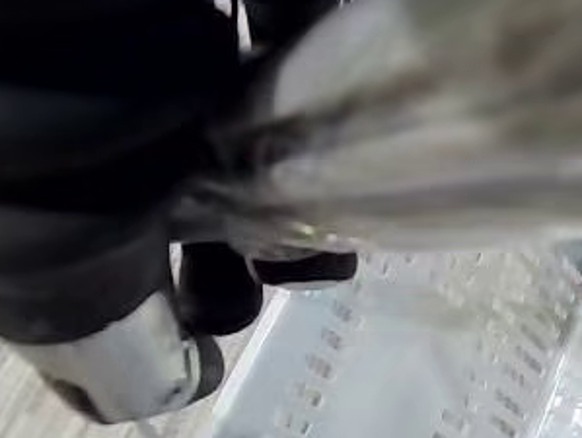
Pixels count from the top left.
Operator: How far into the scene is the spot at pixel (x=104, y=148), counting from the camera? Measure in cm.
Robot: ~6.2 centimeters
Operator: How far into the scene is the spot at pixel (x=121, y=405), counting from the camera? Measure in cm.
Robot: ~9.2 centimeters
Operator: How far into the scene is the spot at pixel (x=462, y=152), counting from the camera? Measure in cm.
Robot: ~6.1 centimeters
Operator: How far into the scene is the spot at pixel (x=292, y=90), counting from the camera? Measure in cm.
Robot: ~7.5 centimeters
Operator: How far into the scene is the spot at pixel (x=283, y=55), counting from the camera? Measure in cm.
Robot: ~7.9 centimeters
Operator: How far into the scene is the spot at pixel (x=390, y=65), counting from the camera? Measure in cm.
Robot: ~6.3 centimeters
